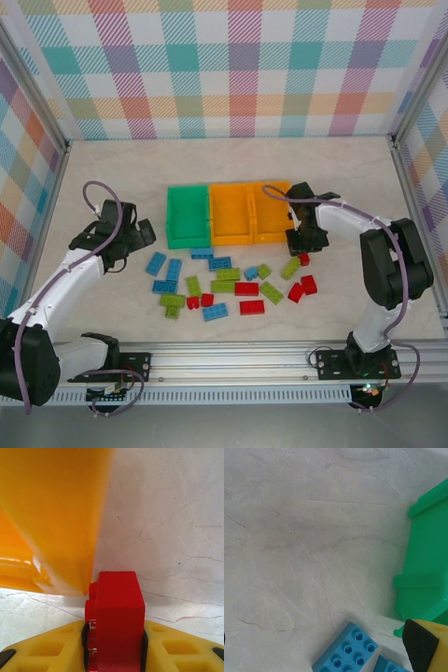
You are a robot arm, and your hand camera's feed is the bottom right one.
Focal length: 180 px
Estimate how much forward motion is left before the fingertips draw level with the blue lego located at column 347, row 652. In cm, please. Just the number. 5.1
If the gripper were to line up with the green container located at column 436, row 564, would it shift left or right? right
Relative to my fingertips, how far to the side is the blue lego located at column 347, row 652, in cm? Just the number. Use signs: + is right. 3.4
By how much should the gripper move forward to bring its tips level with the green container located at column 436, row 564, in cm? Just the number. 7.3
